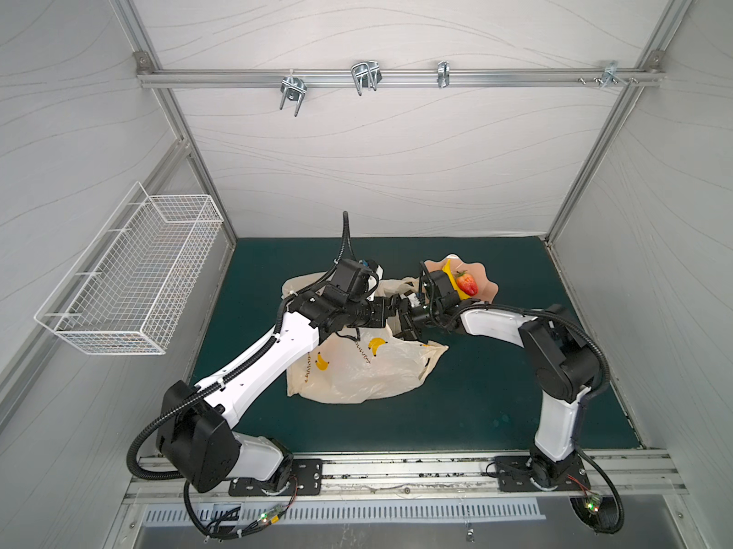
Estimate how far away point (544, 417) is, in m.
0.620
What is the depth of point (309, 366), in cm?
86.1
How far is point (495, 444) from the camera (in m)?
0.830
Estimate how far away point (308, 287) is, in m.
0.622
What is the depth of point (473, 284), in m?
1.060
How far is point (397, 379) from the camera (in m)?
0.806
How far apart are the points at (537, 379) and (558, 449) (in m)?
0.183
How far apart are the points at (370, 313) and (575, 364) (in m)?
0.372
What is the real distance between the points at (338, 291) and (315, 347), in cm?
10.9
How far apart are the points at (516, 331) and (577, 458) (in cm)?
34.6
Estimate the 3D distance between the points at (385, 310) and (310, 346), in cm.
20.0
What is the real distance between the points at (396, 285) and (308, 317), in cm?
44.2
